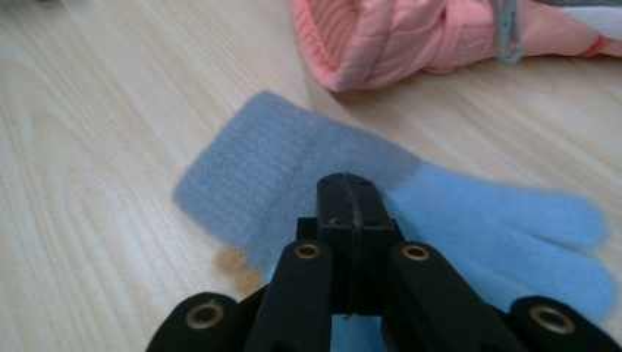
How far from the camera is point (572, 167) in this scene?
0.116 meters

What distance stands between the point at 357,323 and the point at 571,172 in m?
0.097

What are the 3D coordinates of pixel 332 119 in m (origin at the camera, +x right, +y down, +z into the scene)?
(0.009, -0.023, 0.131)

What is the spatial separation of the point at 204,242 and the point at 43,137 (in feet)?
0.312

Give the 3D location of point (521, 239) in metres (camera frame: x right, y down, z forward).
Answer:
(0.063, 0.019, 0.094)

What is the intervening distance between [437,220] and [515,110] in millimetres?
68

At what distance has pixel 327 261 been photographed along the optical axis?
0.066 metres

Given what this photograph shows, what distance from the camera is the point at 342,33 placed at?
0.115 m

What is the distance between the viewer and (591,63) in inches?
5.10

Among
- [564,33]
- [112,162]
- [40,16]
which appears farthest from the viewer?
[40,16]

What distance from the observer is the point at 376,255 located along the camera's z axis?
7.5 cm

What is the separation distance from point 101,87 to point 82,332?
0.106 meters

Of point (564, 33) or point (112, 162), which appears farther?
point (112, 162)

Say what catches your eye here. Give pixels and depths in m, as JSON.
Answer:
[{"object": "light blue knitted glove", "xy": [308, 176], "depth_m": 0.112}]

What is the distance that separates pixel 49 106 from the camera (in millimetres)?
149

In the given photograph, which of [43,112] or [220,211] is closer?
[220,211]

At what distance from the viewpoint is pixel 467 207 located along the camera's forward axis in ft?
0.307

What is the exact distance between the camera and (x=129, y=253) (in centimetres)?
12.0
